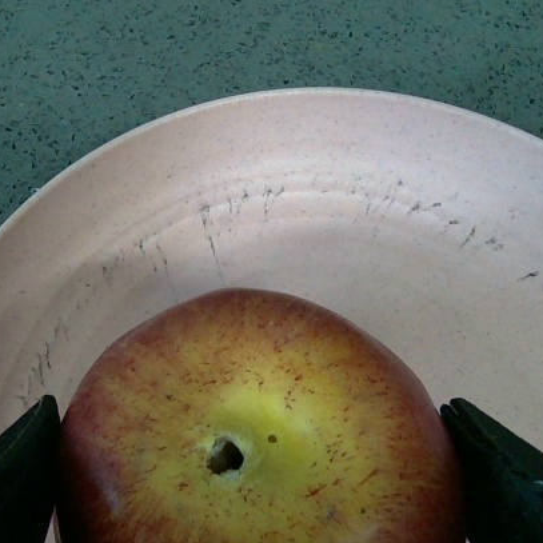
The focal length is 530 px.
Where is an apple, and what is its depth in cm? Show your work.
Pixel: (259, 466)
Edges: (58, 453), (454, 453)
Apparent size = 454 - 58 = 396 px
Real size ~ 6.4 cm
Distance = focal length * real size / apparent size = 530 * 6.4 / 396 = 8.6 cm
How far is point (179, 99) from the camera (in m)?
0.198
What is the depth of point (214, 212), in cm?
17.1
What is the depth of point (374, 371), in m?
0.086
